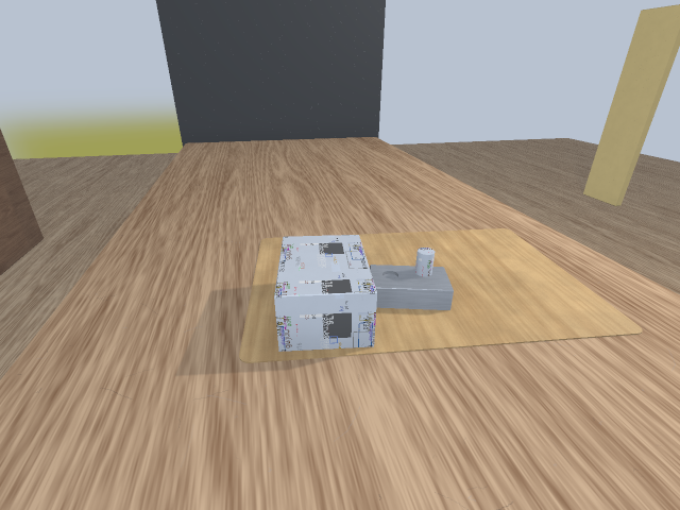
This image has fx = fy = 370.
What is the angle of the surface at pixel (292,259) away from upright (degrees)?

90 deg

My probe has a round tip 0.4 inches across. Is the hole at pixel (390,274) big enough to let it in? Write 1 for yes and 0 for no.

1

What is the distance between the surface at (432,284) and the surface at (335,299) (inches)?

4.9 inches

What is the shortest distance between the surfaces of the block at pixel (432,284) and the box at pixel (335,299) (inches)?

0.2 inches

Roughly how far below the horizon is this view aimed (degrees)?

27 deg

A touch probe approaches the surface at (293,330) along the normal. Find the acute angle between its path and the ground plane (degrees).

0 deg

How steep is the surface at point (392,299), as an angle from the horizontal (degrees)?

90 deg

